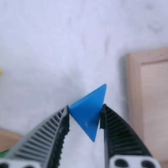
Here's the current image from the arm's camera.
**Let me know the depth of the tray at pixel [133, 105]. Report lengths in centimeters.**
That's 14.3 cm.

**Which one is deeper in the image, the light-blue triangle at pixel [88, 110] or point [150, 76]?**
I think point [150, 76].

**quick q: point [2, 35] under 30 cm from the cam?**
yes

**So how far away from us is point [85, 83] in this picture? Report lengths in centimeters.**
Close to 13.9 cm.

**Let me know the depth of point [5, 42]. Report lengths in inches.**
I'd estimate 5.1 in.

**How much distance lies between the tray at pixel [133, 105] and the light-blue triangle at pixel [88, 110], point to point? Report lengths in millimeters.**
Close to 50 mm.

